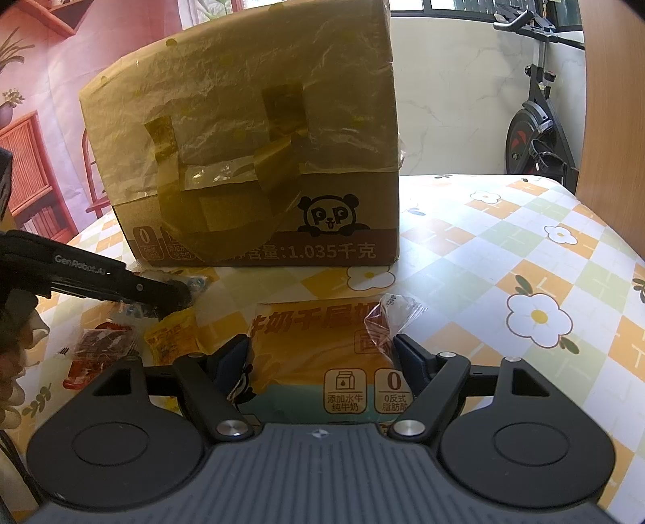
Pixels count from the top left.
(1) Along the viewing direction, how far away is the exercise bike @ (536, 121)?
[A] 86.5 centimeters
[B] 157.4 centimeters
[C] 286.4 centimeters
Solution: A
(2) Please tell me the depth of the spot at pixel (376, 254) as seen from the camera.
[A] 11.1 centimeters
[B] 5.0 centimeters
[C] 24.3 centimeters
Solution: C
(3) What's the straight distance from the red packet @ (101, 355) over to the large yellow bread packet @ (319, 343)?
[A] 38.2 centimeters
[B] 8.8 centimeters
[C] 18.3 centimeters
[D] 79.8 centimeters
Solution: C
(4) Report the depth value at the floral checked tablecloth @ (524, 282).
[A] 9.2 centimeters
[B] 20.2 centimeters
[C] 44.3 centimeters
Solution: B
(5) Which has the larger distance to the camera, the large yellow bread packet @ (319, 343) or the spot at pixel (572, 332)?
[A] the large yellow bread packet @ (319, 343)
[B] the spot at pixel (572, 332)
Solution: B
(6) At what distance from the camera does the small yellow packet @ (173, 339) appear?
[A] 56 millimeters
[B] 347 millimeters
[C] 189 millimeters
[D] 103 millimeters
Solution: C
